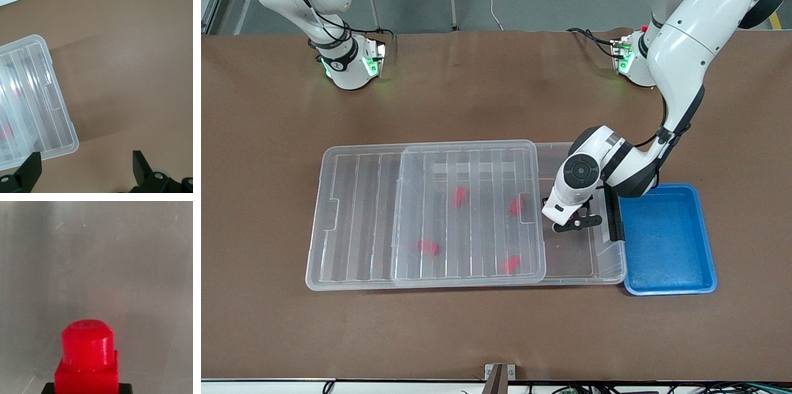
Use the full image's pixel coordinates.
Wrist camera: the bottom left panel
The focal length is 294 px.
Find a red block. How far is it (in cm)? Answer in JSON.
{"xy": [86, 381], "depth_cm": 14.1}
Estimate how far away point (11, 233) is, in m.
0.182
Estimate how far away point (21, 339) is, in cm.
20.2
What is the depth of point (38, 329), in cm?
19.8
